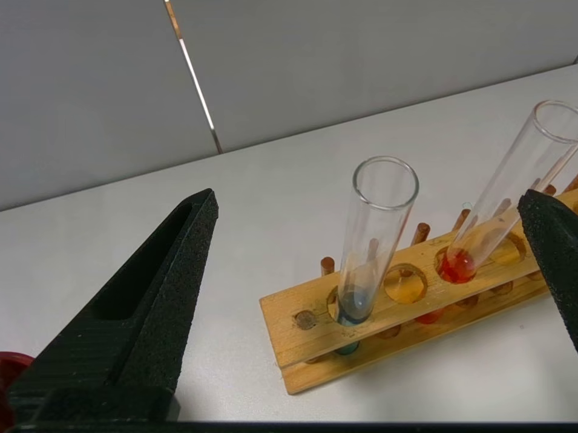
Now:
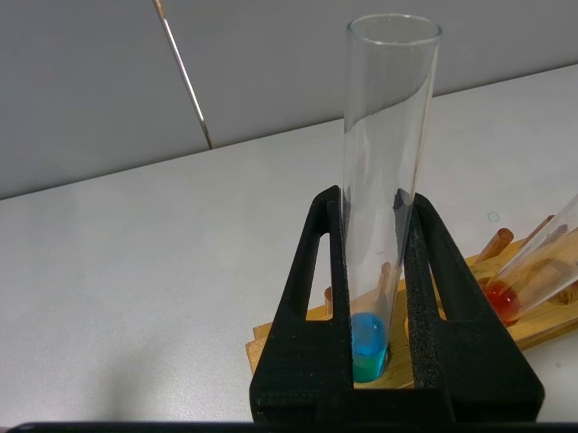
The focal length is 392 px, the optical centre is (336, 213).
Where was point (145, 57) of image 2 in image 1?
[167, 77]
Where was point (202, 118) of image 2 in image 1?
[212, 127]
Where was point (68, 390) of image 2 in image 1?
hidden
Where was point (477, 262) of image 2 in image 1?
[445, 235]
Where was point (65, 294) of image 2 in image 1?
[100, 279]
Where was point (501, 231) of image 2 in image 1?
[464, 211]
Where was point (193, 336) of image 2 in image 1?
[212, 311]
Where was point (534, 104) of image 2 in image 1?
[504, 108]
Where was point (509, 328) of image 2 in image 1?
[467, 283]
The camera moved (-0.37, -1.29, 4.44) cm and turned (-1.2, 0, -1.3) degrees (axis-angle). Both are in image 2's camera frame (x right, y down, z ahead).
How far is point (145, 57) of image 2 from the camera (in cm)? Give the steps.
Same point in image 1: (167, 77)
Lens distortion: small
With the camera's turn undone = (167, 77) rotated by (1.2, 0, 1.3) degrees = (169, 64)
Disparity in x = 169 - 145 = 24 px
Pixels from centre = 169 - 336 = -167 px
Depth = (focal length * move right - pixels from centre * move ahead) / disparity = (392 * (-0.37) - (-167) * 4.44) / 24 = (-145.04 - (-741.48)) / 24 = 596.44 / 24 = 24.9 cm
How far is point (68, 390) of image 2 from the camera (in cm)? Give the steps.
Same point in image 1: hidden, so can't triangulate
Depth: about 22.4 cm
